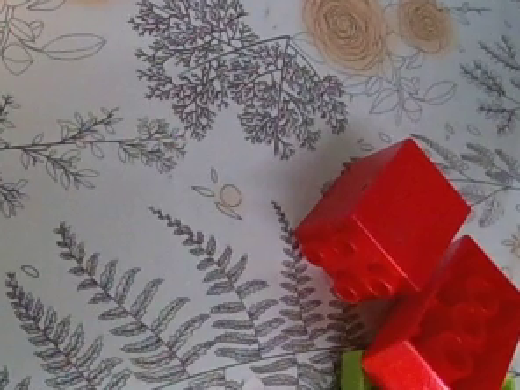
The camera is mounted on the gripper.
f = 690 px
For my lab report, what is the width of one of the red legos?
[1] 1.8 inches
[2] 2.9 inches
[1] 1.8 inches
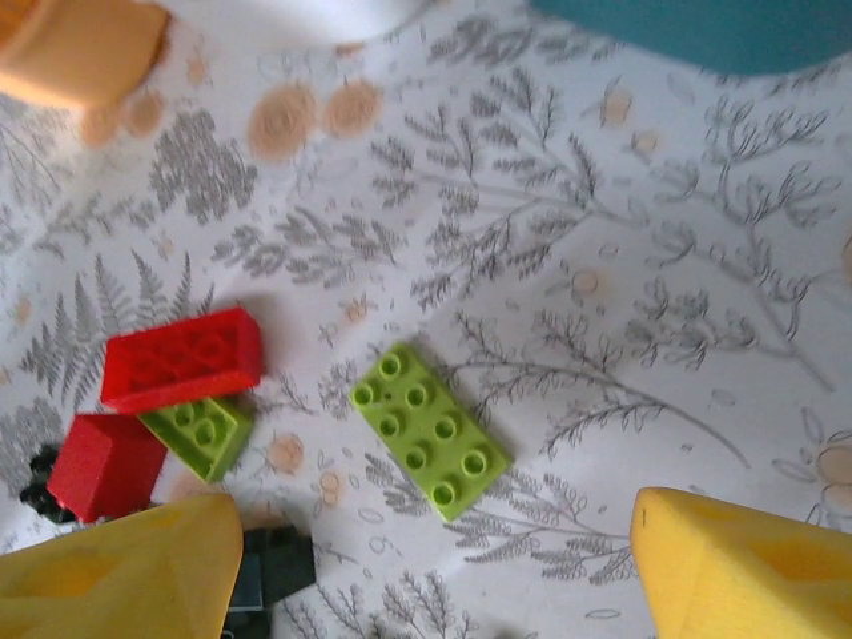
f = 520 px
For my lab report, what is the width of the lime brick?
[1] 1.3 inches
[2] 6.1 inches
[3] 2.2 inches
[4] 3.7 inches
[1] 1.3 inches
